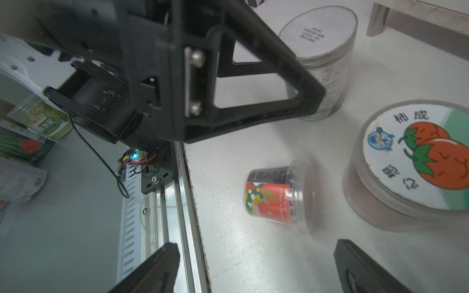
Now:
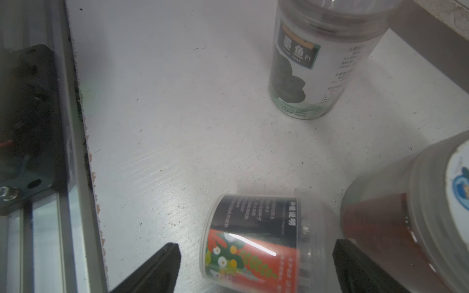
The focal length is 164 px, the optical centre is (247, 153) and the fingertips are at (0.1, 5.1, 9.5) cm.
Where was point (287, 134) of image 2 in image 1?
[303, 132]
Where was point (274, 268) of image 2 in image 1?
[277, 195]
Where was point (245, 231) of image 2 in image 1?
[263, 181]
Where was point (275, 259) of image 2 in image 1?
[277, 190]
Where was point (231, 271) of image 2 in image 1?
[257, 201]
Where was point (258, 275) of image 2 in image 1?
[270, 200]
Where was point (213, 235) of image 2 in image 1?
[248, 184]
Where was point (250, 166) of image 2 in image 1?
[275, 155]
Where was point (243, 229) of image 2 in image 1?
[262, 180]
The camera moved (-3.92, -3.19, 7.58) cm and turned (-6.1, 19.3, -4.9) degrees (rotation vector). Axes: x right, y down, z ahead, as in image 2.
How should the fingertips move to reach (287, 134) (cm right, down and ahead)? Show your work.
Same point in image 1: (303, 132)
Lens distortion: small
Without the rotation = (303, 132) rotated by (6.1, -19.3, 4.9) degrees = (248, 118)
Disparity in x = 248 - 287 = -39 px
Pixels from centre = 248 - 247 = 1 px
Depth = (focal length * move right - pixels from centre * move ahead) / disparity = (164 * (-3.92) - 1 * 7.58) / (-39) = (-642.88 - 7.58) / (-39) = -650.46 / (-39) = 16.7 cm
Right of the camera = (x - centre x) * depth / focal length = (287 - 247) * 16.7 / 164 = 4.1 cm
Down from the camera = (y - centre y) * depth / focal length = (134 - 153) * 16.7 / 164 = -1.9 cm
Offset = (right, down, depth) - fingertips = (4.1, -1.9, 16.7) - (0.1, 5.1, 9.5) = (4.0, -7.0, 7.2) cm
Between the fingers? no
